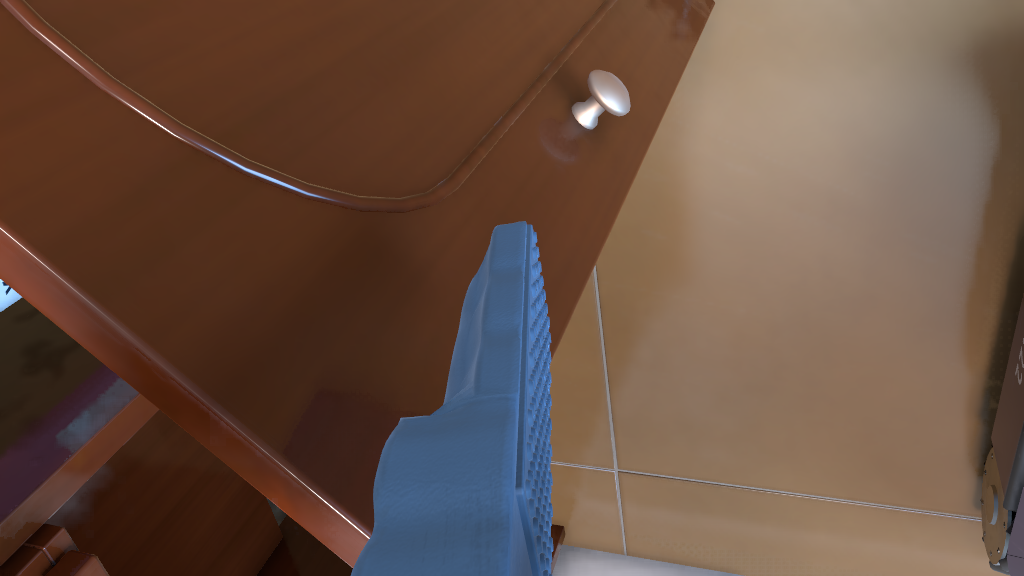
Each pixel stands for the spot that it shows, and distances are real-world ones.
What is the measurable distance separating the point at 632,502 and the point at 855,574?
0.28 m

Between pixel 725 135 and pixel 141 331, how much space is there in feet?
2.06

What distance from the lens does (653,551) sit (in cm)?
105.5

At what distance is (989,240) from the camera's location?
27.19 inches

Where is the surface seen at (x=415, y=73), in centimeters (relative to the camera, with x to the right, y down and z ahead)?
(-3.6, -7.9, 29.1)

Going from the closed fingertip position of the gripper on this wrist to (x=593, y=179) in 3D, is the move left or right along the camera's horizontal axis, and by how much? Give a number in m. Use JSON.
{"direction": "right", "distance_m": 0.026}

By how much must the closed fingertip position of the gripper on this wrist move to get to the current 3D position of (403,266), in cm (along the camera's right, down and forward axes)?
(-4.0, -0.5, 3.0)

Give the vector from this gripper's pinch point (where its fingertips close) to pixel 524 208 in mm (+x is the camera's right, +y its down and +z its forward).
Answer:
(-4, -27, 88)

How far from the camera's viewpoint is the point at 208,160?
20.7 cm

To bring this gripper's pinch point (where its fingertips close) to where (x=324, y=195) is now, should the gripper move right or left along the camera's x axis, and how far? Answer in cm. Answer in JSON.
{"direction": "left", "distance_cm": 6.2}

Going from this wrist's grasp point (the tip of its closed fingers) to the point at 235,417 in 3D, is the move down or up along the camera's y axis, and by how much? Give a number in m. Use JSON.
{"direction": "down", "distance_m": 0.030}

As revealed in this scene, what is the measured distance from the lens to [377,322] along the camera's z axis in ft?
0.71

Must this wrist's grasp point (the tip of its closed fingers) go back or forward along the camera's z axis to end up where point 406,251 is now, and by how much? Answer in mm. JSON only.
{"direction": "forward", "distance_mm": 35}

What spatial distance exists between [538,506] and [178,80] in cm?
15.6

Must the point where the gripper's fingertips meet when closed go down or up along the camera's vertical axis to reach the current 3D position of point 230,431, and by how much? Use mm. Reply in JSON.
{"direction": "down", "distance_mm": 34}

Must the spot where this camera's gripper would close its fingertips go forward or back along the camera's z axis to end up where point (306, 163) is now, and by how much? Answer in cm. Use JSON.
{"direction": "forward", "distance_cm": 2.7}

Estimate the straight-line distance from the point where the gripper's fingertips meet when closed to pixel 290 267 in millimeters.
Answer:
66

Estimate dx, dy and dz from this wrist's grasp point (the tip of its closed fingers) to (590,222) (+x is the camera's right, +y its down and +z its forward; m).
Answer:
(0.023, -0.024, 0.113)

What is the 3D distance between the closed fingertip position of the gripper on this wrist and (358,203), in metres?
0.07

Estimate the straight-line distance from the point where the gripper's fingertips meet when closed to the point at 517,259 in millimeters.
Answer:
27
